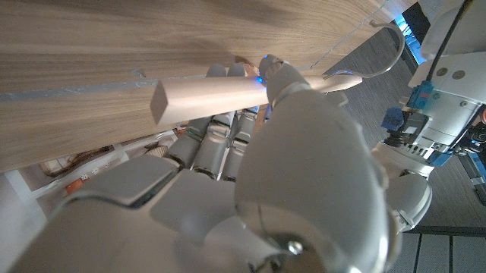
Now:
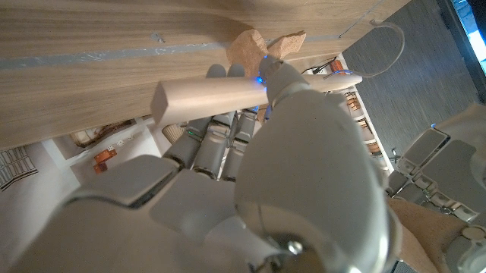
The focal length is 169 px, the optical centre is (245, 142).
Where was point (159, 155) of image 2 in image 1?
hidden
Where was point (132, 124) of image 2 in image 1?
[110, 151]
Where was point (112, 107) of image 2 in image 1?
[88, 135]
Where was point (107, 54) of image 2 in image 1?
[86, 88]
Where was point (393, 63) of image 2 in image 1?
[362, 87]
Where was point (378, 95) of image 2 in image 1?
[352, 115]
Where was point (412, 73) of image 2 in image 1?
[379, 97]
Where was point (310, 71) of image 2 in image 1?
hidden
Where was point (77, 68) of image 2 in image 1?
[54, 101]
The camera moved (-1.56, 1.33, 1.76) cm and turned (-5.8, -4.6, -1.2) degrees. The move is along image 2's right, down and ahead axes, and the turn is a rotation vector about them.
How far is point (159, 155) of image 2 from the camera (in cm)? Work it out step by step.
Match in image 1: hidden, so can't triangulate
Estimated depth ~ 49.4 cm
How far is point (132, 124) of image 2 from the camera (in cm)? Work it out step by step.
Match in image 1: (110, 151)
Lens distortion: small
Corrected for the turn = (110, 151) rotated by (5.8, 4.6, 1.2) degrees = (131, 131)
Disparity in y = 131 - 124 = 7 px, too small to triangulate
Estimated depth ~ 47.6 cm
